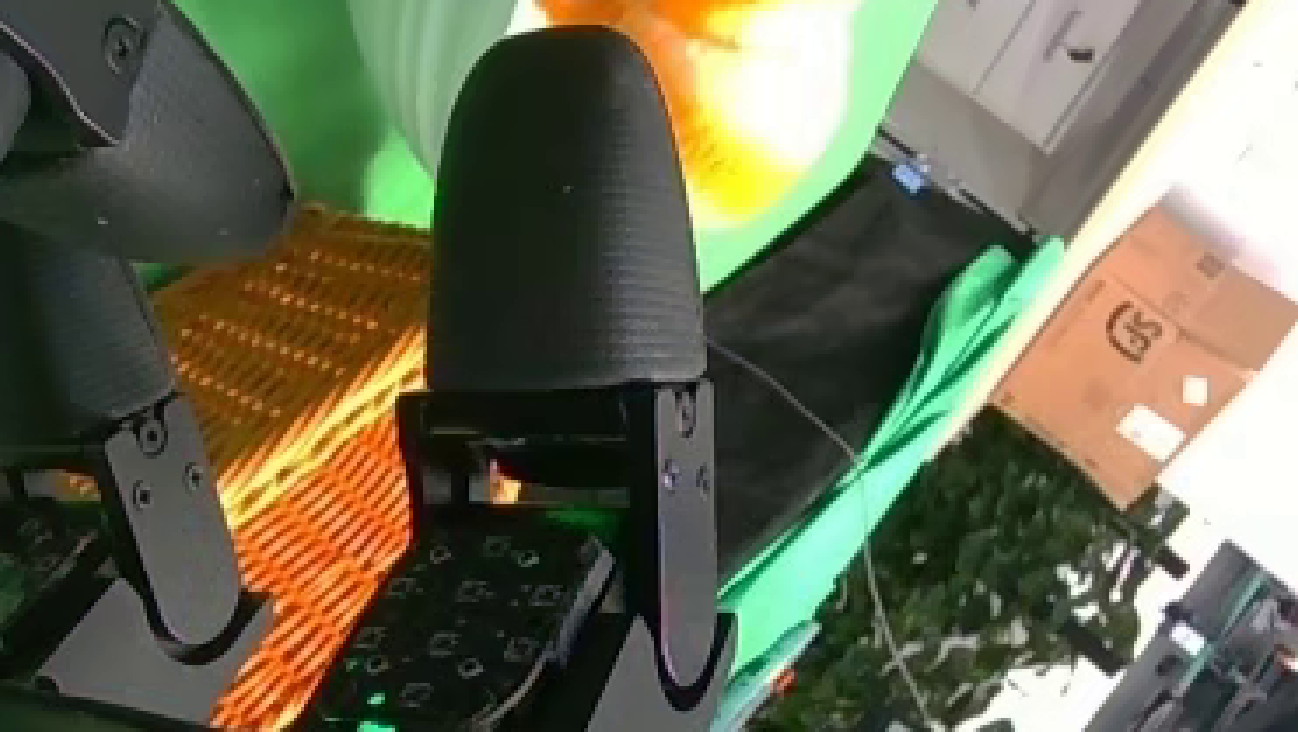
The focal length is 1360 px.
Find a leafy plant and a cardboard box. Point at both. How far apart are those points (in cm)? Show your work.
Leafy plant: pixel (1012, 569), depth ≈ 401.9 cm
Cardboard box: pixel (1159, 330), depth ≈ 214.0 cm
Difference across the image ≈ 62.5 cm
Depth difference = 401.9 − 214.0 = 187.9 cm
Distance = √(difference across the image² + depth difference²) = √(62.5² + 187.9²) = 198.0 cm
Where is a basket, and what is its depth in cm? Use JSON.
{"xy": [295, 341], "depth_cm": 37.4}
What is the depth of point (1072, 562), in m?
4.01
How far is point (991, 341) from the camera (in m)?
1.28
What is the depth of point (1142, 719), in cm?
485.2
